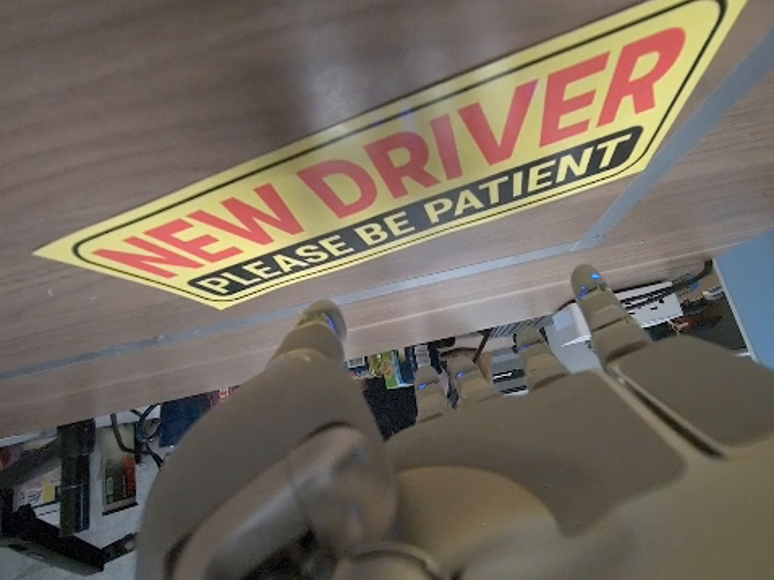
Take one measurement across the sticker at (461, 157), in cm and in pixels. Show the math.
Real size ≈ 26.4 cm
Edges: (140, 283), (710, 60)
Apparent size = √((710 − 140)² + (283 − 60)²) = 612 px
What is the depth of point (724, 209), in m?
0.271
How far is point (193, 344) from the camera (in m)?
0.302
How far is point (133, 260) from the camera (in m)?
0.167
